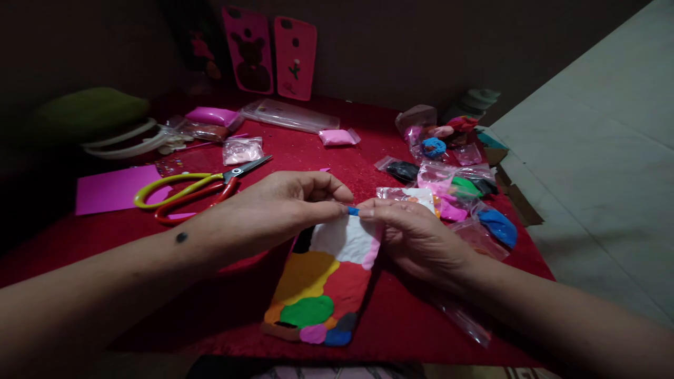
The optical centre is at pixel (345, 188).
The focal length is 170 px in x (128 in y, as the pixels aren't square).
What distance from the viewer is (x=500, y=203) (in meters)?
0.29

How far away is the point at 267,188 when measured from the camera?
4.29 inches

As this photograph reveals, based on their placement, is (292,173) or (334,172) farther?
(334,172)

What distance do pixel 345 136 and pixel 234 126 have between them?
0.20 m

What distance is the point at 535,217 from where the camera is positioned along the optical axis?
1122 millimetres

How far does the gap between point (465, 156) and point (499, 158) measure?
137.8 cm

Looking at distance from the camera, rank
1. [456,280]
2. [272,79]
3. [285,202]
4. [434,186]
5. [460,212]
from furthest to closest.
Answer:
1. [272,79]
2. [434,186]
3. [460,212]
4. [456,280]
5. [285,202]

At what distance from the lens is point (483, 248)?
8.75 inches

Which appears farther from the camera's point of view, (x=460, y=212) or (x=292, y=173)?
(x=460, y=212)

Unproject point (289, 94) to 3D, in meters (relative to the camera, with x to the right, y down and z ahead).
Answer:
(-0.131, -0.292, 0.389)

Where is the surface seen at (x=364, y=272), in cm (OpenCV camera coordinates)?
(1.7, 9.9, 14.9)

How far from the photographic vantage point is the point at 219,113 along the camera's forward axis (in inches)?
11.08

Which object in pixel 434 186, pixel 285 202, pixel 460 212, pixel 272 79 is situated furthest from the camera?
pixel 272 79

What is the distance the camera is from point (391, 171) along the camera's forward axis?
281 mm

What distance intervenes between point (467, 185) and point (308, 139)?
0.29 metres

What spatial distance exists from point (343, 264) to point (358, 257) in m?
0.01

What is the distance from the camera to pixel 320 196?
16.1 centimetres

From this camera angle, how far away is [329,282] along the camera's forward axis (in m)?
0.14

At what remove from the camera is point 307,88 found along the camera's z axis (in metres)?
0.38

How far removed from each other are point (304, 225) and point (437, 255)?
102 mm

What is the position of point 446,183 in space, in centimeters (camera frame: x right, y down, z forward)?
(16.0, -1.2, 26.5)

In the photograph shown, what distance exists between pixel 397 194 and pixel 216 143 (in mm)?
301
